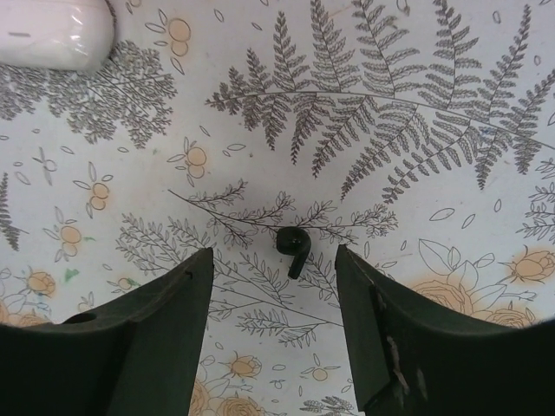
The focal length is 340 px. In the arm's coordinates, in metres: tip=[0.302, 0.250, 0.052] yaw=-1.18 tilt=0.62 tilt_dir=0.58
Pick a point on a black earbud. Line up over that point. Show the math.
Black earbud: at (293, 240)
Going straight down, the gripper lands at: (282, 234)
Error right in the picture ≈ 0.006 m
Error up in the picture ≈ -0.002 m
Picture right, in the arm's axes = (cos(yaw), sin(yaw)) = (cos(-1.18), sin(-1.18)) = (0.381, -0.925)
Picture up, in the arm's axes = (-sin(yaw), cos(yaw)) = (0.925, 0.381)
Move = error right × picture right + error up × picture up = 0.006 × (0.381, -0.925) + (-0.002) × (0.925, 0.381) = (0.000, -0.006) m
New position = tip + move = (0.302, 0.250) + (0.000, -0.006) = (0.302, 0.244) m
Length of the move = √(0.000² + (-0.006)²) = 0.006 m
Lined up already (within 0.02 m)? 0.006 < 0.02, so yes
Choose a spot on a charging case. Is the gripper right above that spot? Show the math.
Charging case: at (45, 34)
Going straight down, the gripper lands at: (282, 234)
Error right in the picture ≈ -0.100 m
Error up in the picture ≈ 0.094 m
Picture right, in the arm's axes = (cos(yaw), sin(yaw)) = (cos(-1.18), sin(-1.18)) = (0.381, -0.925)
Picture up, in the arm's axes = (-sin(yaw), cos(yaw)) = (0.925, 0.381)
Move = error right × picture right + error up × picture up = -0.100 × (0.381, -0.925) + 0.094 × (0.925, 0.381) = (0.049, 0.128) m
New position = tip + move = (0.302, 0.250) + (0.049, 0.128) = (0.351, 0.378) m
Length of the move = √(0.049² + 0.128²) = 0.137 m
Lined up (within 0.02 m)? 0.137 ≥ 0.02, so no
